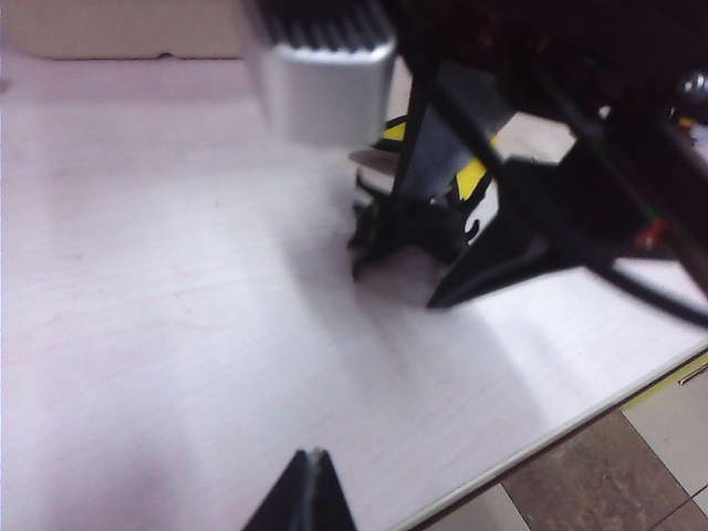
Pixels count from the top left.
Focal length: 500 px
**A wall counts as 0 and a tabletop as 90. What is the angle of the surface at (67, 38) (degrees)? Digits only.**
14

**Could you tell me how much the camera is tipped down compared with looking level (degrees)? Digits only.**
53

